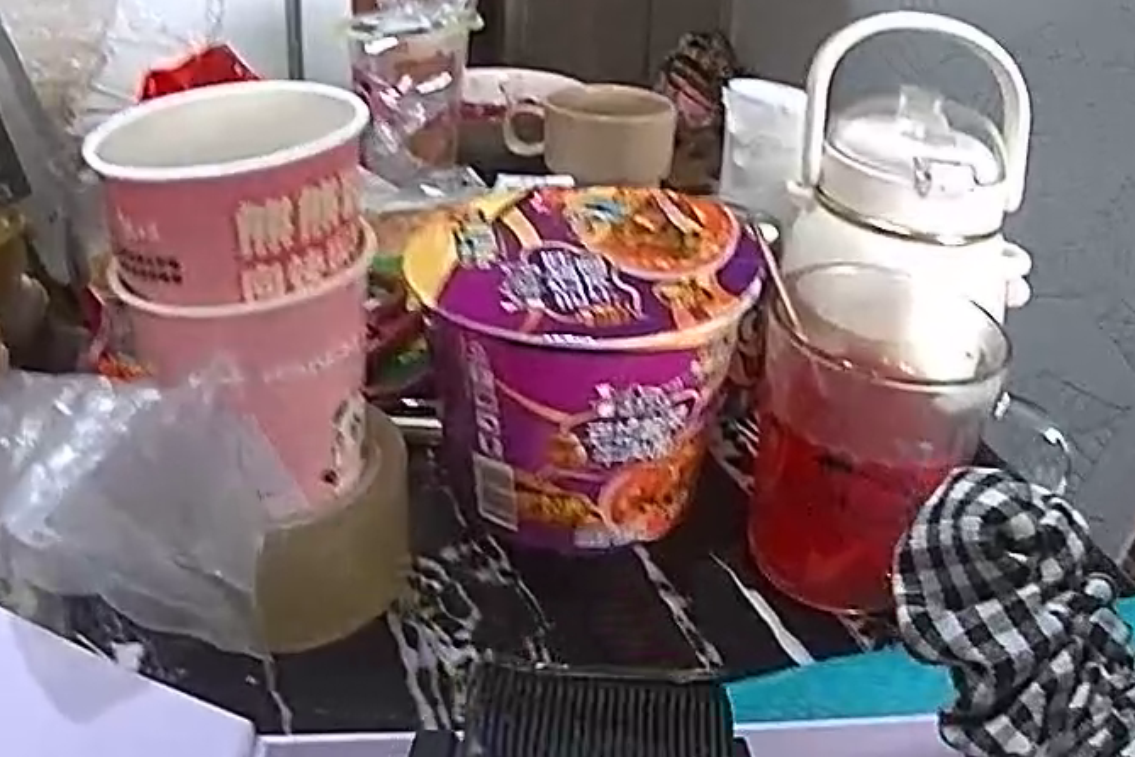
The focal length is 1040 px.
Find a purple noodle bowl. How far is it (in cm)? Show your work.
Position in the image: (592, 382)
Opposite edges: (433, 369), (730, 369)
Span in the image = 730 - 433 = 297 px
Physical span: about 10.7 cm
Depth = focal length * physical span / span in the image = 1040 * 10.7 / 297 = 37.5 cm
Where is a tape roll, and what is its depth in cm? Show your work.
Position in the image: (338, 552)
Opposite edges: (268, 651), (408, 469)
Span in the image = sqrt((408 - 268)^2 + (651 - 469)^2) = 230 px
Physical span: about 8.5 cm
Depth = focal length * physical span / span in the image = 1040 * 8.5 / 230 = 38.4 cm
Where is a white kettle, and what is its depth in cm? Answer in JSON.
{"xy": [915, 162], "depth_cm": 36.5}
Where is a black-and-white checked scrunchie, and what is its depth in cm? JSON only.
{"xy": [1017, 603], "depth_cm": 13.1}
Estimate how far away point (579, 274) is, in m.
0.373
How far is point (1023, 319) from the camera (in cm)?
66.4
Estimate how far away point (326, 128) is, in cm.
30.6
